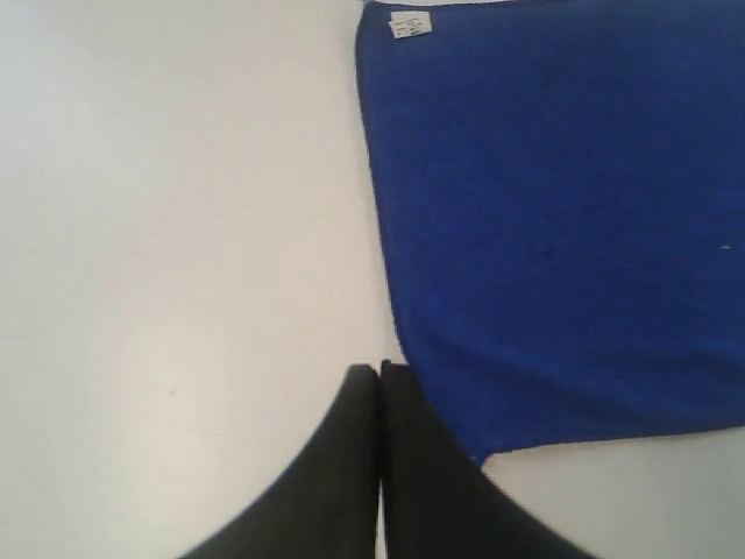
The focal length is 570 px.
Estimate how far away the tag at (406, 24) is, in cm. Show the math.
Real span ≈ 2.8 cm
Endpoints: (389, 26), (431, 22)
Span in the image = √((431 − 389)² + (26 − 22)²) = 42 px
Distance = focal length × real span ÷ span in the image = 570 × 2.8 ÷ 42 = 38.0 cm
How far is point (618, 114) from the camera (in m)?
0.361
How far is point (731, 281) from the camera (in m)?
0.327
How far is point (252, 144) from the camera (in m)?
0.377
